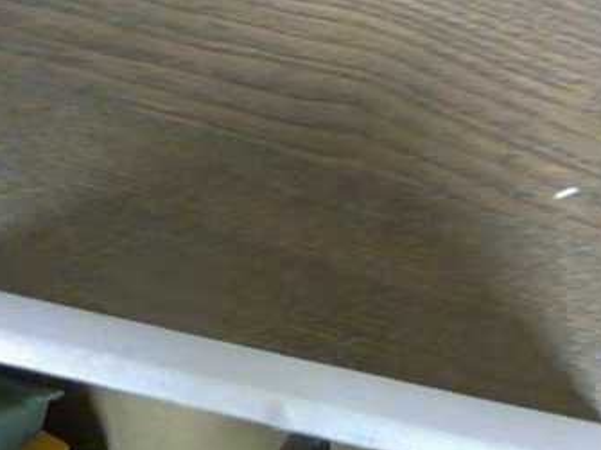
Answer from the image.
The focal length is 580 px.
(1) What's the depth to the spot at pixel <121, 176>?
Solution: Roughly 0.162 m.
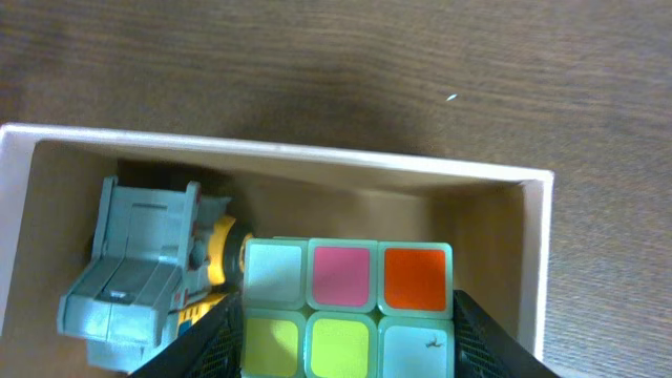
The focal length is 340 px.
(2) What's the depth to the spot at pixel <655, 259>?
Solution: Roughly 0.186 m.
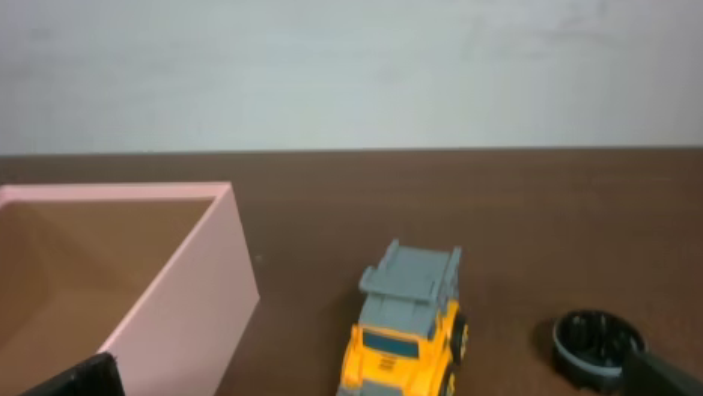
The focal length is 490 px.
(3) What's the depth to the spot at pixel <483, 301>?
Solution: Roughly 0.362 m.
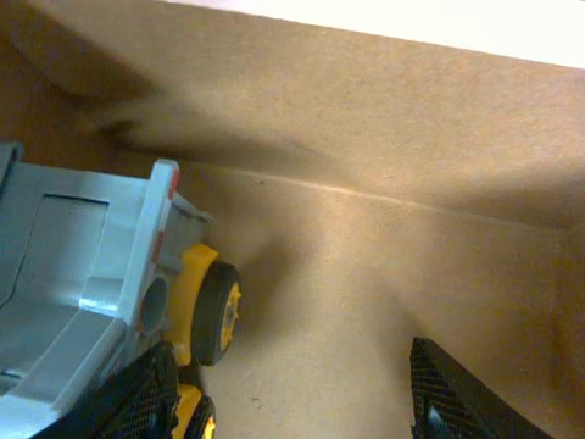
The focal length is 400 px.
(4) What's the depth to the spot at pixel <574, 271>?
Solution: Roughly 0.142 m.
